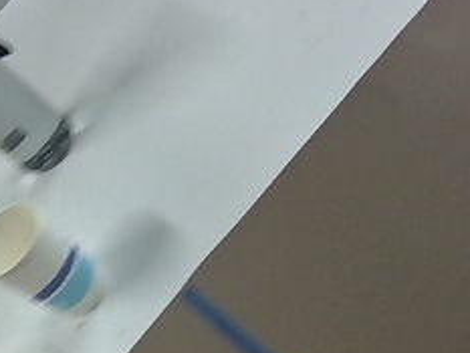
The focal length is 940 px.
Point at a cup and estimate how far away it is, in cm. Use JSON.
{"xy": [25, 257], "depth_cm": 74.1}
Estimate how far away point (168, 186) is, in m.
0.796
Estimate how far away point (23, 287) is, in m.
0.756
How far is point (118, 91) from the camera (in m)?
0.919
